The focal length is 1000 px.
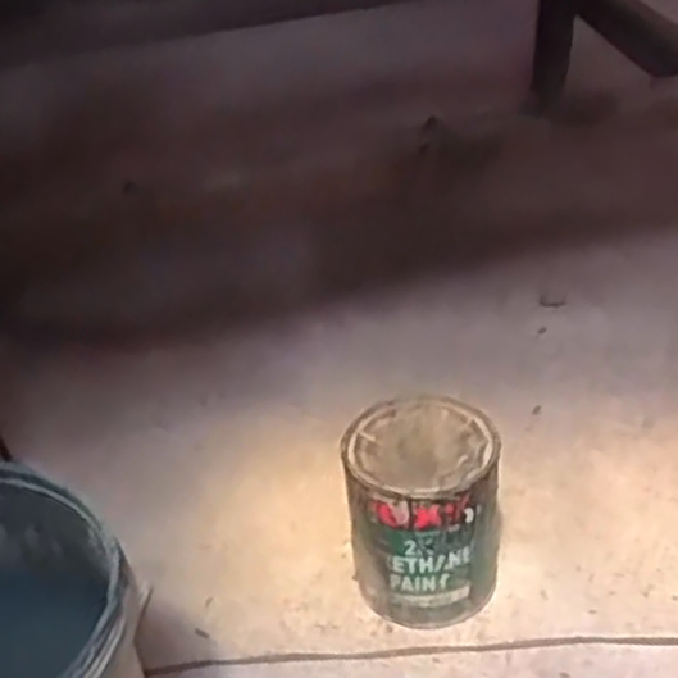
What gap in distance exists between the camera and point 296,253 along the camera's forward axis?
148.3 cm

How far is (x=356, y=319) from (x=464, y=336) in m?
0.170

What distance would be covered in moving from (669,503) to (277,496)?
49.3cm

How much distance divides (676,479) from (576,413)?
17.2cm

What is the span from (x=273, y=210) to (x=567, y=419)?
0.490 m

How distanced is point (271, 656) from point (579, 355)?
0.612 meters

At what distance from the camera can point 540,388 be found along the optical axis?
138.2 centimetres

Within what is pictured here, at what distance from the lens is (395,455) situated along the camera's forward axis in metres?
1.044

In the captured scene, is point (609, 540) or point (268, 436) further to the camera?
point (268, 436)

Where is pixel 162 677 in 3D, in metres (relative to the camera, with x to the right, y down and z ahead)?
(-0.190, 0.363, 1.055)

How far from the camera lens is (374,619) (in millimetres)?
1101

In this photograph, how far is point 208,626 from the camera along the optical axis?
111.9 cm

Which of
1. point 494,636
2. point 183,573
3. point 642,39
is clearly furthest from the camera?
point 642,39

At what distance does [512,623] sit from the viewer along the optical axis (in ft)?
3.572

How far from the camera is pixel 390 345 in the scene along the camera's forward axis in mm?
1582

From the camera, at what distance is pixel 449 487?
987 millimetres

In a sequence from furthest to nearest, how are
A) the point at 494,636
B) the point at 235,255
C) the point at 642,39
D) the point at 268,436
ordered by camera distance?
the point at 642,39 → the point at 235,255 → the point at 268,436 → the point at 494,636

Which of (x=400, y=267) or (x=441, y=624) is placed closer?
(x=441, y=624)

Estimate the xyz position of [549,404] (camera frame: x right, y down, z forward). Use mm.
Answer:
(290, 90, 1366)

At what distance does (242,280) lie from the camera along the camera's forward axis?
1.533 meters

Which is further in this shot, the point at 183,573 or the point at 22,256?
the point at 22,256

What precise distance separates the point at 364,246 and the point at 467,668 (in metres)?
0.654

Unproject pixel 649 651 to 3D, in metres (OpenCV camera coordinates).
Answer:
(0.338, 0.338, 1.033)
